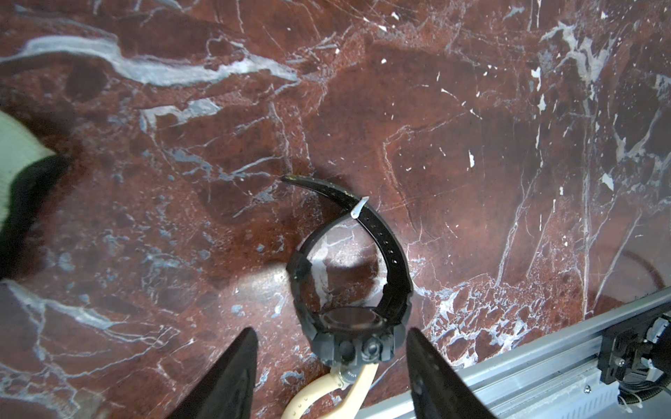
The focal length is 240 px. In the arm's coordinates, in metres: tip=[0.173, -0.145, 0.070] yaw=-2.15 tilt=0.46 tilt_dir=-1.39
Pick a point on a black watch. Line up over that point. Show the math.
Black watch: at (351, 338)
Where the gripper would land: (302, 276)
Error right in the picture ≈ 0.015 m
Error up in the picture ≈ -0.013 m
Picture right, in the arm's axes = (cos(yaw), sin(yaw)) = (cos(-2.15), sin(-2.15)) = (-0.547, -0.837)
Picture up, in the arm's axes = (-sin(yaw), cos(yaw)) = (0.837, -0.547)
Move = error right · picture right + error up · picture up = 0.015 · (-0.547, -0.837) + (-0.013) · (0.837, -0.547) = (-0.019, -0.005) m
Target = tip + move = (0.173, -0.145) + (-0.019, -0.005) = (0.154, -0.150) m
Length of the move = √((-0.019)² + (-0.005)²) = 0.01965 m
Lined up already (within 0.02 m)? 0.01965 < 0.02, so yes
